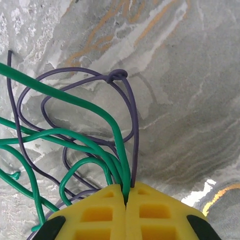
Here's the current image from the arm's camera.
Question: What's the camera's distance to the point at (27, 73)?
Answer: 110 millimetres

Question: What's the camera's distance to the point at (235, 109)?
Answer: 78 millimetres

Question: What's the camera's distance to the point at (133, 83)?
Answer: 90 millimetres

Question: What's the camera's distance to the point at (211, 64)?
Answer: 77 millimetres

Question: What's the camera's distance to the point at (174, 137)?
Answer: 90 millimetres

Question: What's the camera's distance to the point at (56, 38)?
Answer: 98 millimetres

